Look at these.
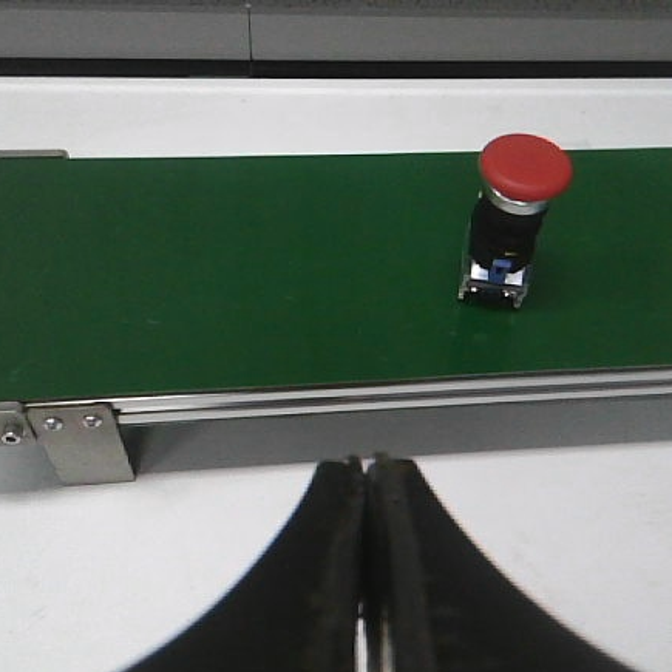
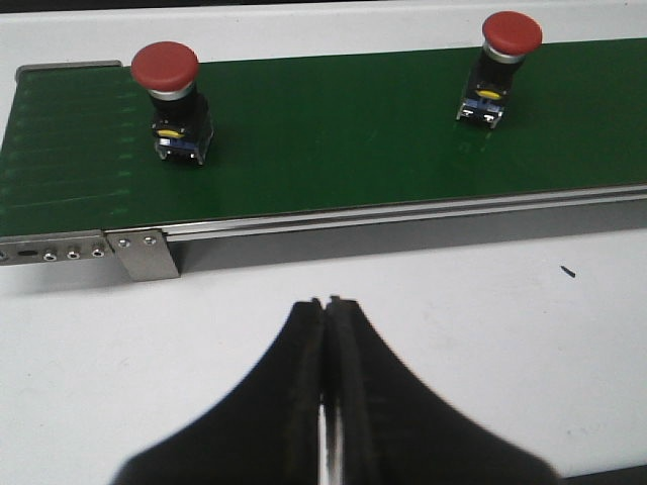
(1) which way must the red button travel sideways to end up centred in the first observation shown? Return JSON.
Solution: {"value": "left"}
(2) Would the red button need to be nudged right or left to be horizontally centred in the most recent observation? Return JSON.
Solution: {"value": "right"}
